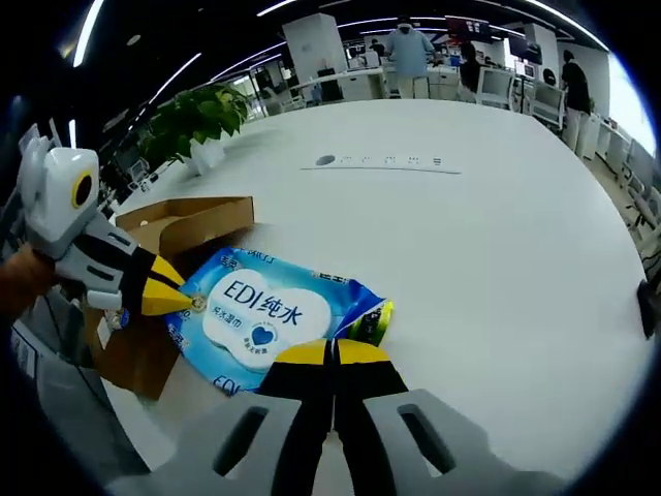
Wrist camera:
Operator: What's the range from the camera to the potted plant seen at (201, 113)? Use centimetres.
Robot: Looks like 43 centimetres.
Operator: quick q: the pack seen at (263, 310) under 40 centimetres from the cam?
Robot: yes
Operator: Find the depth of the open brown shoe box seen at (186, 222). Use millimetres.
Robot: Close to 189 millimetres.
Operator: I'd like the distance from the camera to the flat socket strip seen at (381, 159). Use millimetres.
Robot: It's roughly 363 millimetres from the lens.
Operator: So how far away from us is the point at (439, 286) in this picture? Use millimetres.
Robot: Roughly 183 millimetres from the viewpoint.
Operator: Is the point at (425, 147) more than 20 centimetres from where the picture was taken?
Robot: yes
